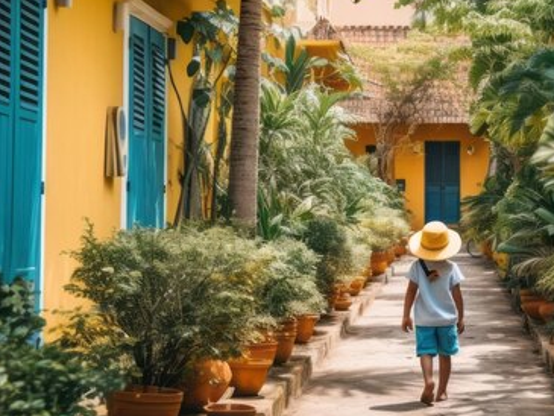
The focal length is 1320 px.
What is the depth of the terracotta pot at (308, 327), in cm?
1378.1
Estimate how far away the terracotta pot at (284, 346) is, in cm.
1198.4
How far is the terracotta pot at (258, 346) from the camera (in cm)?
1057.8
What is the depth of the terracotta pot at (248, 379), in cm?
996.9
